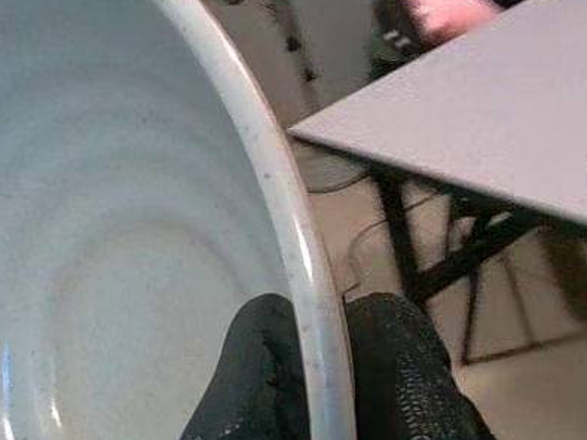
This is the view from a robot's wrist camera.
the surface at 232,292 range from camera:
11.0 centimeters
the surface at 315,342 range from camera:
6.6 centimeters
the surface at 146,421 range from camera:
12.7 centimeters
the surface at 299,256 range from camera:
6.8 centimeters
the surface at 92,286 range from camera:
13.8 centimeters
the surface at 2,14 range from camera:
11.3 centimeters
